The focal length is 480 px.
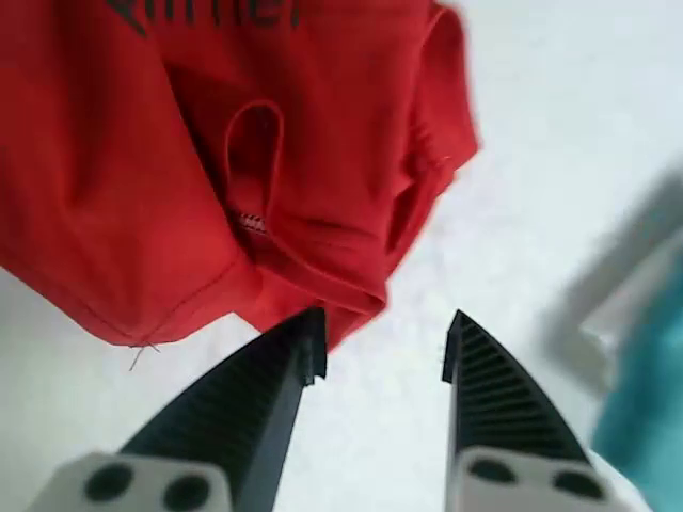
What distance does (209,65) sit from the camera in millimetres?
155

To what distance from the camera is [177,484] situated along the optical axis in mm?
71

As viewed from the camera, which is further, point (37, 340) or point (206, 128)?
point (37, 340)

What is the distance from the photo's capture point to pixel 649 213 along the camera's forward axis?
0.651ft

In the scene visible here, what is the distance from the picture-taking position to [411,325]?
0.200m

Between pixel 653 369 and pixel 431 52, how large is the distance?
5.39 inches

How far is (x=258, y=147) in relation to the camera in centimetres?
15.6

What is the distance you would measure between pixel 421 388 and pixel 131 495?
0.153m

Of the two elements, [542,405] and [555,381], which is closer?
[542,405]

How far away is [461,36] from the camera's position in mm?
158

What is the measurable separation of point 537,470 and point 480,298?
0.425 feet

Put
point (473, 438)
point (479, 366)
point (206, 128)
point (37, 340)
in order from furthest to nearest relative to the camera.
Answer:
1. point (37, 340)
2. point (206, 128)
3. point (479, 366)
4. point (473, 438)

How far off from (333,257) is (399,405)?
0.273 ft

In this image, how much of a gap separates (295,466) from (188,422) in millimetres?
137

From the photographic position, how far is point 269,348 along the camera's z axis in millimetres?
115

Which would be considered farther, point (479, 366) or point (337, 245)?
point (337, 245)

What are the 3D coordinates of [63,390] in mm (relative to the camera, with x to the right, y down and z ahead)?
(-116, 54, 193)

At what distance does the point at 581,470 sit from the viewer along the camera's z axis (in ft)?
0.245

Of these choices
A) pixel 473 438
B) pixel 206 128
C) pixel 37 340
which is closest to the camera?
pixel 473 438

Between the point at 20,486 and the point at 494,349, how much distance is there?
20.8cm

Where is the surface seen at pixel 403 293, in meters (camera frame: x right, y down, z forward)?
(0.021, 0.015, 0.197)

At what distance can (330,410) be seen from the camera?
20.6cm

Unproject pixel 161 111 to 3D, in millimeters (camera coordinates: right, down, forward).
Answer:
(-55, -42, 140)
